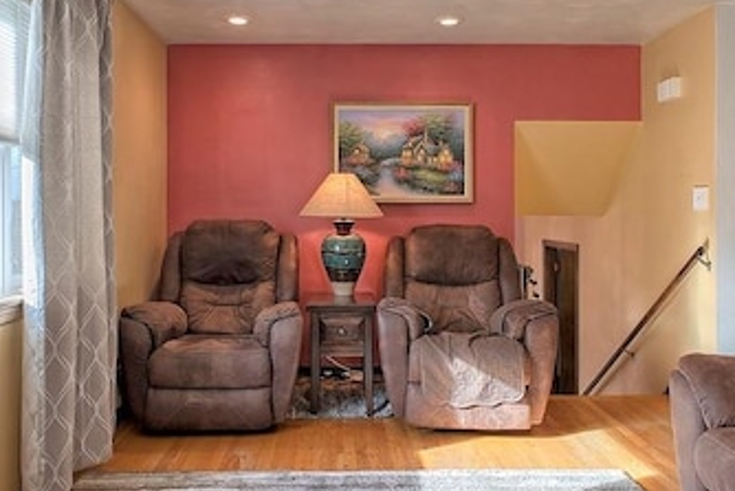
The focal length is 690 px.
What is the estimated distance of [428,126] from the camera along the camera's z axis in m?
4.56

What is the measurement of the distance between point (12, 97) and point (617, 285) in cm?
432

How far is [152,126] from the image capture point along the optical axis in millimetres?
4246

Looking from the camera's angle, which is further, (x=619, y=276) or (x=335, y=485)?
(x=619, y=276)

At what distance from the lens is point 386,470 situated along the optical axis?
3051 mm

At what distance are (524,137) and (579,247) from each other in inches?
59.9

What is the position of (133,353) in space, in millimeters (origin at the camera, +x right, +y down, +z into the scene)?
(-1164, 531, 3473)

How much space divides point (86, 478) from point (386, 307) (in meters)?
1.60

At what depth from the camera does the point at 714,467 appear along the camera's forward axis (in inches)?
80.1

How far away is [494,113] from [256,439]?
2.58 meters

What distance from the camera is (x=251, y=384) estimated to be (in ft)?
11.3

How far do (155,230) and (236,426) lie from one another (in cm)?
149

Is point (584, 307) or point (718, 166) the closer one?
point (718, 166)

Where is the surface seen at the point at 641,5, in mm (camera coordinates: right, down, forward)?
(1504, -1317, 3663)

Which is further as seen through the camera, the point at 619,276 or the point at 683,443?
the point at 619,276

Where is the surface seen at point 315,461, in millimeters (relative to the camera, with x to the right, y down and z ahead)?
(-231, 975, 3177)

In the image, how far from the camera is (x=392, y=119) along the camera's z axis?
4535 millimetres

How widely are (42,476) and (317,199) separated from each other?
6.85ft

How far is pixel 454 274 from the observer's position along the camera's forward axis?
4.16 metres

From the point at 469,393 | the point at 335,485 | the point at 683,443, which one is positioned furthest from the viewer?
the point at 469,393

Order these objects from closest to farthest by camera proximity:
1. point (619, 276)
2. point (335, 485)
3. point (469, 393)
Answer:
point (335, 485)
point (469, 393)
point (619, 276)

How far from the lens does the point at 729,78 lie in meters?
3.67

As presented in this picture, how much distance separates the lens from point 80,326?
9.52 ft
